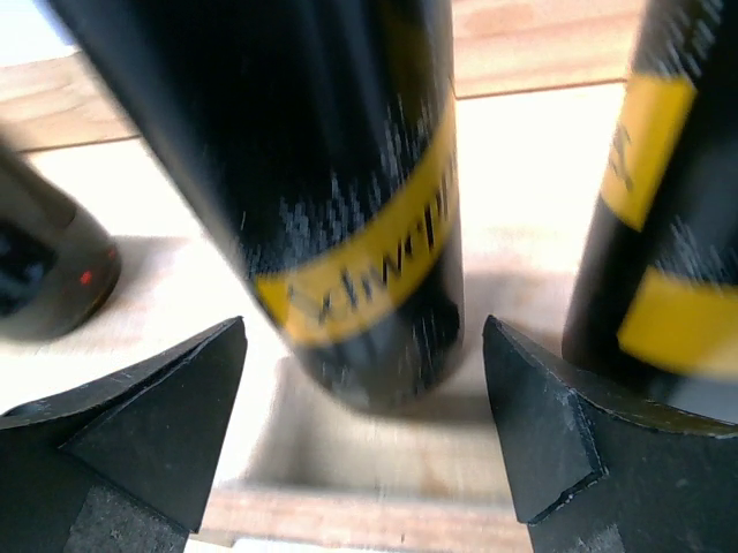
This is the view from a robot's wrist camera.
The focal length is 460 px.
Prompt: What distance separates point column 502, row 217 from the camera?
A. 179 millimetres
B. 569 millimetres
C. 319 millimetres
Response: A.

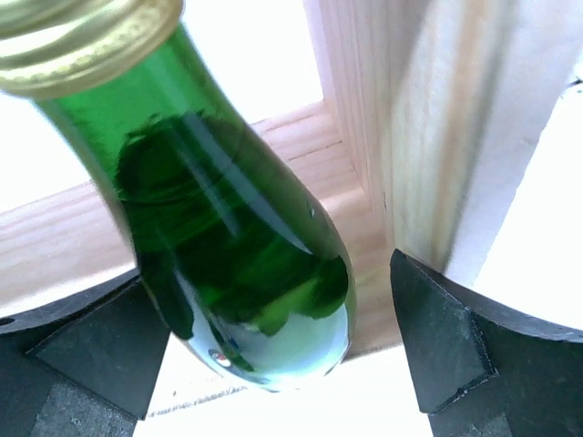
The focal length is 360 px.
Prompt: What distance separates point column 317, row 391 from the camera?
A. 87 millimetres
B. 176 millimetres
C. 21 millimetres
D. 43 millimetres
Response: B.

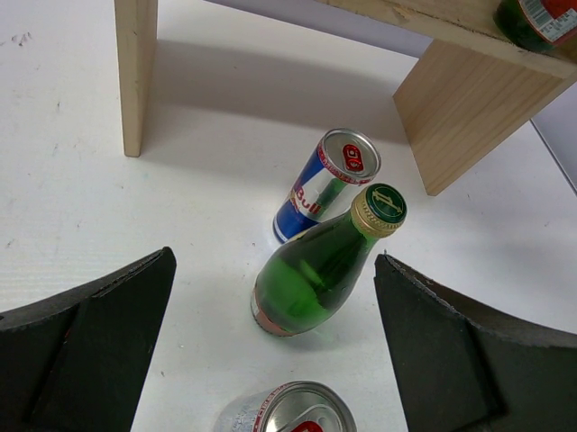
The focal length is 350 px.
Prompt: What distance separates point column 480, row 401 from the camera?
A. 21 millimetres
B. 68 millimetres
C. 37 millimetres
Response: B.

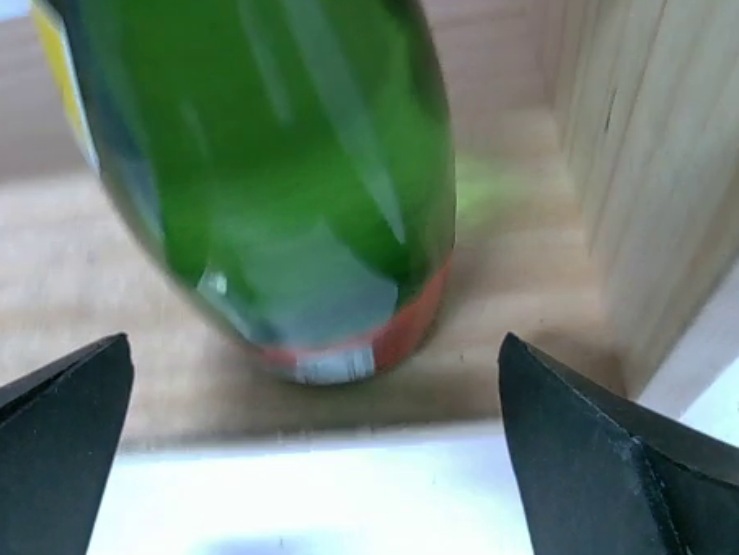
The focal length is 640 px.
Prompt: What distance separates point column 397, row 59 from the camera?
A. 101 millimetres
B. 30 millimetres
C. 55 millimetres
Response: A.

